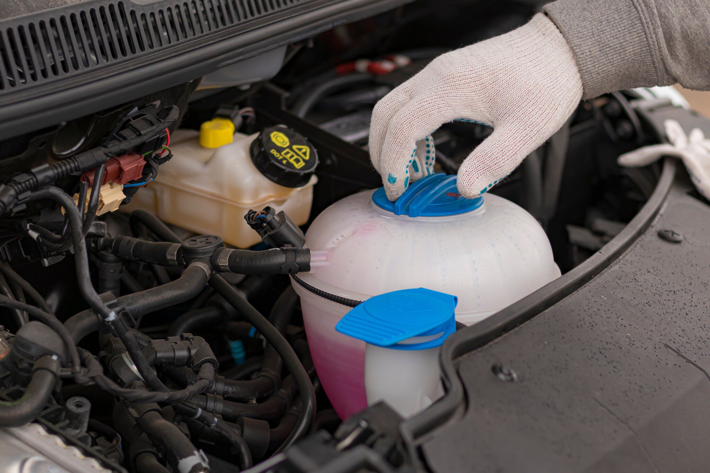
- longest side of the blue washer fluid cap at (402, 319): 7.0 cm
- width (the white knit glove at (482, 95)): 9.4 cm
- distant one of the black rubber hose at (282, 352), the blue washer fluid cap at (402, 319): The black rubber hose
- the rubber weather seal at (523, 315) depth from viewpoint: 49.7 cm
